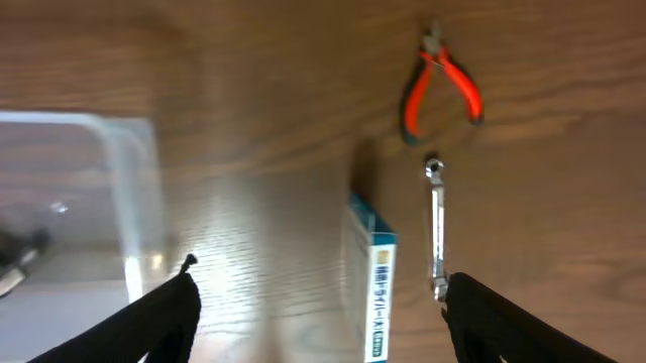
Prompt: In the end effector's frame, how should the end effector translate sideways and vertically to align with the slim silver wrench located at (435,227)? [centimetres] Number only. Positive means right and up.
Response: (11.9, -11.5)

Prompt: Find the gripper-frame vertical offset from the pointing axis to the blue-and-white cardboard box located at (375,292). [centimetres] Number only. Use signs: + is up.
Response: -12.6

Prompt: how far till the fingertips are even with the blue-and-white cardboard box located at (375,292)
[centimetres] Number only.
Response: 13.5

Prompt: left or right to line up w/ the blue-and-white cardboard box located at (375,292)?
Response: right

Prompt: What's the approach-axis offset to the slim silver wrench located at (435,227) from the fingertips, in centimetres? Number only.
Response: 21.9

